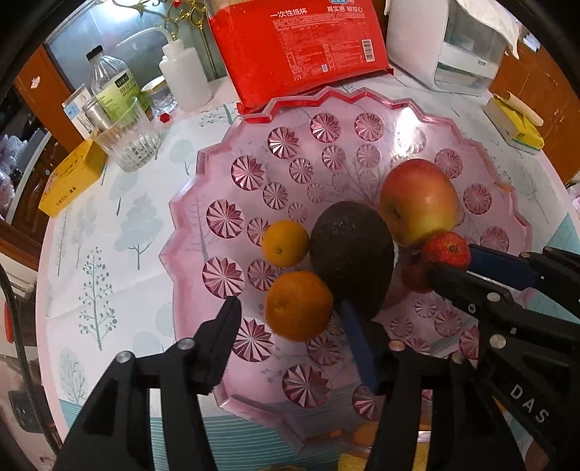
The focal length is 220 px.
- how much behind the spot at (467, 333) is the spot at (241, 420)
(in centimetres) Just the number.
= 2.5
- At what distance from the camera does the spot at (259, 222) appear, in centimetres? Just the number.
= 17.0
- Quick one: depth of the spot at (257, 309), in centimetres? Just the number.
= 13.8
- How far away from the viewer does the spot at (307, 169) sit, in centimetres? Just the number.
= 19.0
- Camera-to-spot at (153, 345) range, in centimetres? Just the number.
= 16.3
